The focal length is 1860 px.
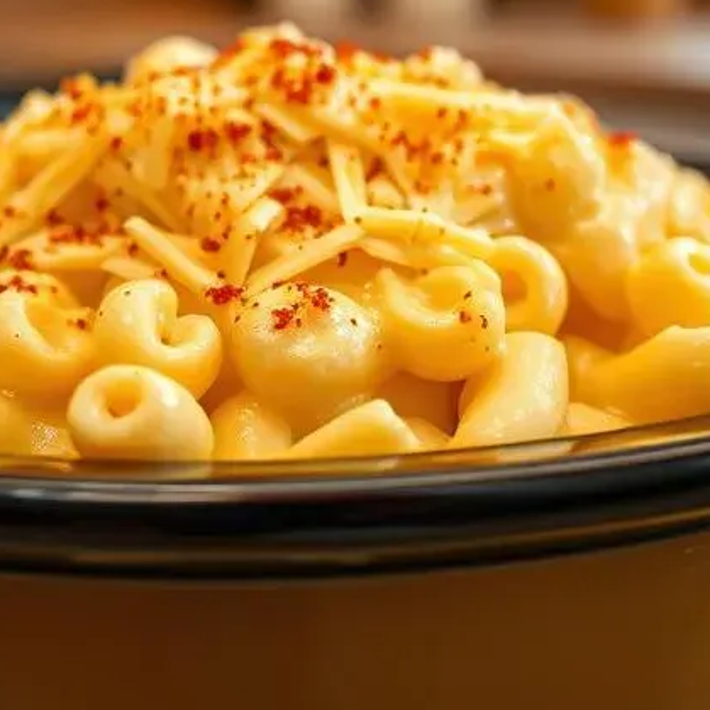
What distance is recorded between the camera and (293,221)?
1.66 ft

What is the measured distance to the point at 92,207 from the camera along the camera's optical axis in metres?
0.55

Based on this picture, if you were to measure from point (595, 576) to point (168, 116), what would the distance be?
0.22 m

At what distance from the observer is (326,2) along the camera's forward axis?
2792mm

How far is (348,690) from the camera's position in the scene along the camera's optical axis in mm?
362

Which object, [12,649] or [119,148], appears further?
[119,148]

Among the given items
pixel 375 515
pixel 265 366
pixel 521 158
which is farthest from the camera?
pixel 521 158

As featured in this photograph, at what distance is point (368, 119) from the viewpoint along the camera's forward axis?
544 millimetres

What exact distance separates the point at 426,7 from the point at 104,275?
2.32m

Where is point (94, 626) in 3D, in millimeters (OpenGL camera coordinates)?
(-50, -52, -360)

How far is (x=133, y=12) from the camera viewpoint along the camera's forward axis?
9.56 feet

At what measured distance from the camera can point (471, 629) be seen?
0.36m

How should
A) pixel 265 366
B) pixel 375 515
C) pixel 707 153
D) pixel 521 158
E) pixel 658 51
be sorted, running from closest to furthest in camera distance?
1. pixel 375 515
2. pixel 265 366
3. pixel 521 158
4. pixel 707 153
5. pixel 658 51

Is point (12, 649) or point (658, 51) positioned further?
point (658, 51)

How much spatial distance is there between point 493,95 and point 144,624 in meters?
0.27

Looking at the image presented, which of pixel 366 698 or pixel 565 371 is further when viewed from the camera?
pixel 565 371

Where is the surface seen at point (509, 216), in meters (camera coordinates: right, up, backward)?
(0.04, 0.04, -0.54)

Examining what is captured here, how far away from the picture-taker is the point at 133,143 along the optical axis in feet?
1.76

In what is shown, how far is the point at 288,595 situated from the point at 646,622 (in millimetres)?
75

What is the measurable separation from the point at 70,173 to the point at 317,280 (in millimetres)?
90

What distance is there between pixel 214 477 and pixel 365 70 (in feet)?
0.90

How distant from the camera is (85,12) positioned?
115 inches

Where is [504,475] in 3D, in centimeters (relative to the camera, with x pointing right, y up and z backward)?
(3, -2, -33)
